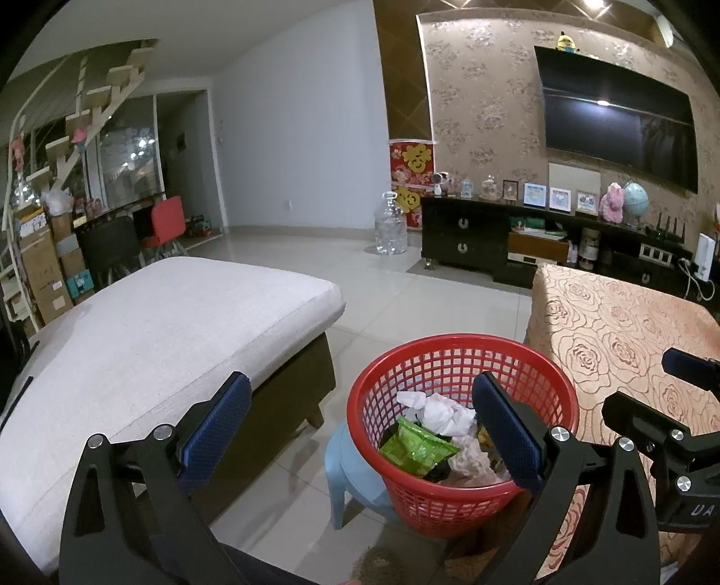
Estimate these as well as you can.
Where along the depth axis is the surface at (x=157, y=258), counting from the camera, in cm? No need to be exact. ~197 cm
From where the camera is, is the surface at (x=338, y=520) the more distant one compared to the surface at (x=514, y=242)? Return a boolean. False
How far is it from the surface at (x=157, y=258) over to the surface at (x=231, y=286), in cm? No need to be exact. ~210 cm
What distance is the surface at (x=405, y=210) from the camera at, in cm? No need to be exact. ~199 cm
how far apart the surface at (x=405, y=210) and the surface at (x=514, y=242)
Measure in cm. No need to be exact. ~90 cm
